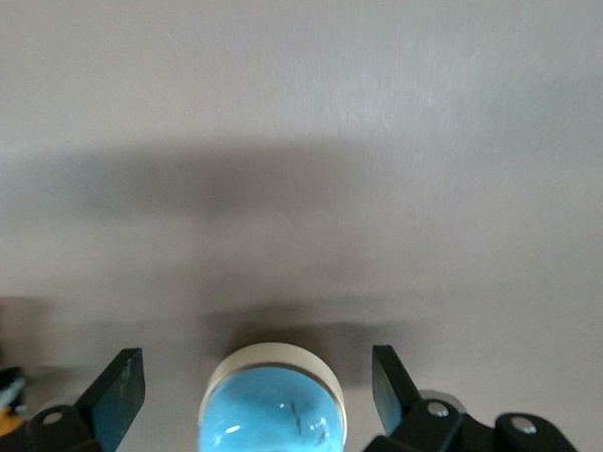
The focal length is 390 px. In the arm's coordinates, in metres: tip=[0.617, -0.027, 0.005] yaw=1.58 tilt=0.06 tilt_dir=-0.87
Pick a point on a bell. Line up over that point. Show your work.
Bell: at (273, 411)
Where the gripper would land: (257, 353)
Offset right in the picture: about 0.008 m
Offset up in the picture: about -0.013 m
Picture right, in the arm's axes = (cos(yaw), sin(yaw)) = (cos(1.58), sin(1.58)) = (-0.009, 1.000)
Picture up, in the arm's axes = (-sin(yaw), cos(yaw)) = (-1.000, -0.009)
Move = offset right * picture right + offset up * picture up = 0.008 * (-0.009, 1.000) + (-0.013) * (-1.000, -0.009) = (0.013, 0.008) m
New position = tip + move = (0.617, -0.027) + (0.013, 0.008) = (0.630, -0.019) m
Length of the move = sqrt(0.013^2 + 0.008^2) = 0.015 m
Lined up before moving (within 0.02 m)? 0.015 < 0.02, so yes
